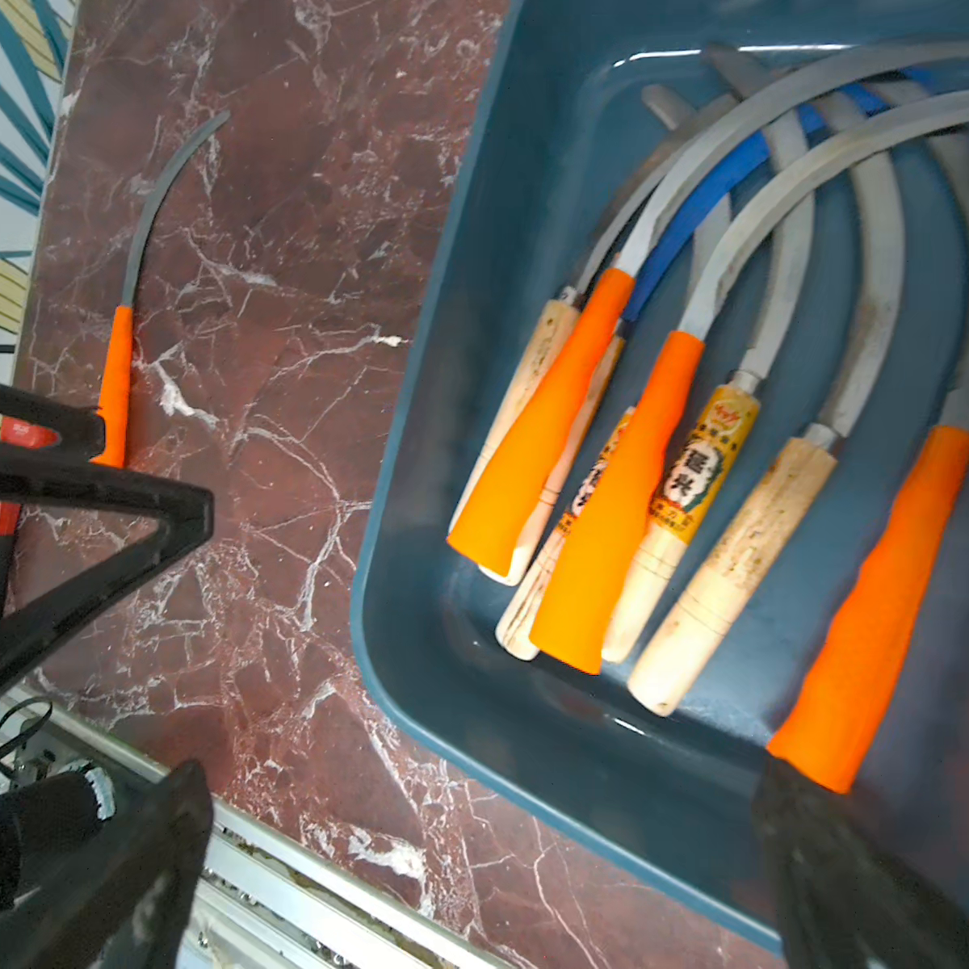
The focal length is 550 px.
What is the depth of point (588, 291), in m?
0.283
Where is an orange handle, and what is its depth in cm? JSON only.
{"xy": [569, 627], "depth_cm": 23.0}
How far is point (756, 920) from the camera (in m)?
0.181
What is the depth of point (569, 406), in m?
0.251
